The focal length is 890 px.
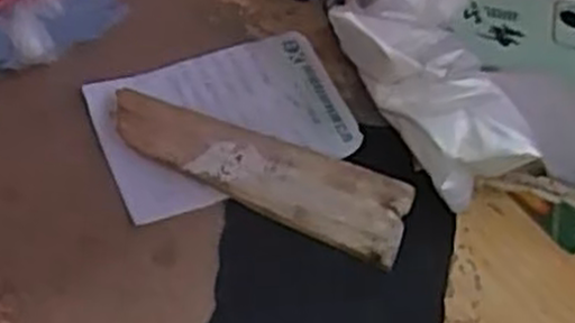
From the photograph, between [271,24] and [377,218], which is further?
[271,24]

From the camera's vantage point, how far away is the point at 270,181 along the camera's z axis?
0.65 metres

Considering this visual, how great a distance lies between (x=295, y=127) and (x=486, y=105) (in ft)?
0.56

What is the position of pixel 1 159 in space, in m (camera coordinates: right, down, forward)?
(-0.212, -0.001, 0.655)

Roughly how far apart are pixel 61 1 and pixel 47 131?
0.349 feet

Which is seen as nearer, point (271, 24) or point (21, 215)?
point (21, 215)

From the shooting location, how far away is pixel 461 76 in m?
0.59

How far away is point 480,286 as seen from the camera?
24.80 inches

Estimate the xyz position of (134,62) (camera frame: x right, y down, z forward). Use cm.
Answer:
(-12.4, -8.0, 71.6)

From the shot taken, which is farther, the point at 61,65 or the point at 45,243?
the point at 61,65

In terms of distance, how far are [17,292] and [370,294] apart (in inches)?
9.56

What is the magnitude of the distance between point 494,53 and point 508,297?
0.20 meters

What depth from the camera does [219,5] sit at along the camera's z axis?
77.4 cm

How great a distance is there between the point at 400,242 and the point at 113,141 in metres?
0.23

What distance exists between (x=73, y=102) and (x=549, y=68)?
37.3cm

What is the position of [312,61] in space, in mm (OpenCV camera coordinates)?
(20, -82, 725)

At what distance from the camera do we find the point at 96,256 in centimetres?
62.9

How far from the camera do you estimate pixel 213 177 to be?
25.55 inches

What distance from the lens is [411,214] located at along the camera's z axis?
64.3cm

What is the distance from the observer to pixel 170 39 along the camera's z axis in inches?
29.13

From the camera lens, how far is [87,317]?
601 millimetres
